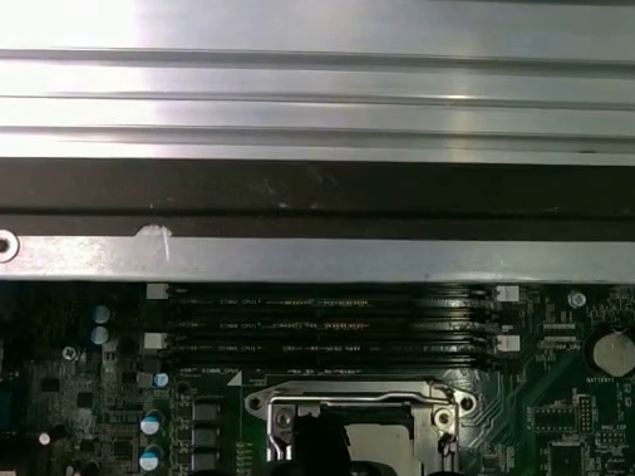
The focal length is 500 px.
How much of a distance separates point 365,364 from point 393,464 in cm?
4.2

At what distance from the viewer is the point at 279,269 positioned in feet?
0.246

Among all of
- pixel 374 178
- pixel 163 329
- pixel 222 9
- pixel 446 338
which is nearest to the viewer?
pixel 374 178

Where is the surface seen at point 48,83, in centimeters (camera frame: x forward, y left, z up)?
(24.3, 13.6, 7.8)

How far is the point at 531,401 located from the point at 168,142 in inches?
8.31

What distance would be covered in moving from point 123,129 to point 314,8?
0.116 meters

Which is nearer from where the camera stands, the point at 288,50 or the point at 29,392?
the point at 29,392

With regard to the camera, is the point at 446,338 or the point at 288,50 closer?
the point at 446,338

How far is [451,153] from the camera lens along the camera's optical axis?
0.863 ft

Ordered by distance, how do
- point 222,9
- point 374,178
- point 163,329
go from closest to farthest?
point 374,178, point 163,329, point 222,9

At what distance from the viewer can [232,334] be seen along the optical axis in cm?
21.8

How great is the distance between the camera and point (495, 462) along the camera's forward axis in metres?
0.225

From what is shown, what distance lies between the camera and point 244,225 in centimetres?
7.5

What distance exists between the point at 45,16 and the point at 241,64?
103 millimetres

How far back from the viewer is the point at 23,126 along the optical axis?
0.240 metres

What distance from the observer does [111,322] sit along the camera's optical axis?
0.703 ft

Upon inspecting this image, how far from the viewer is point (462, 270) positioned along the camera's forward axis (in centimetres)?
7.7

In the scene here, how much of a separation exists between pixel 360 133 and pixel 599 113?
12.7 cm

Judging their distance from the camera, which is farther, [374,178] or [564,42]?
[564,42]

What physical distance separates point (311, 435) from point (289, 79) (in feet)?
0.592

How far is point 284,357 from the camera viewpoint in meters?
0.219

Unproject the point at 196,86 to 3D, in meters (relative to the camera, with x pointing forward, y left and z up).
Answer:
(0.250, 0.062, 0.077)

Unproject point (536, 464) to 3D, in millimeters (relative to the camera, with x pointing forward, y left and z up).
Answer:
(227, -98, -101)
